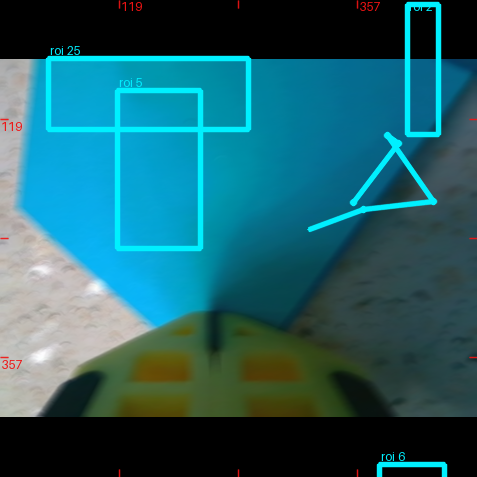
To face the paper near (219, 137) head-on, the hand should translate 0 cm to the right and 5 cm up.
